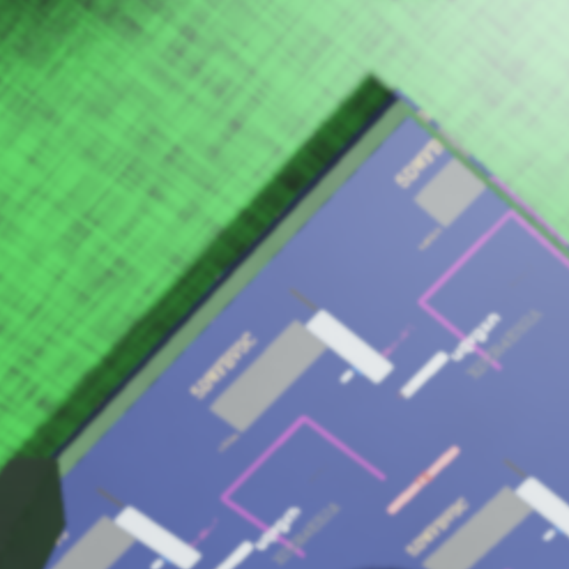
At what distance from the camera does the book at <466, 468> appear? Reply in plain English.

The book at <466, 468> sits about 296 millimeters away.

Range to pixel <93, 507>? Reply in plain English.

I'd say 299 millimeters.

Is pixel <307, 261> less than 200 millimeters away from where the picture was taken? True or false?

false

How far is pixel <17, 351> from me, looking through this camera? Reply in plain English.

Roughly 310 millimeters from the viewpoint.

In three-dimensional space, how far apart are pixel <93, 507> and pixel <17, 351>? Reply in plain English.

The distance is about 44 millimeters.

quick q: pixel <468, 443> under 600 millimeters from the cam? True or false?

true

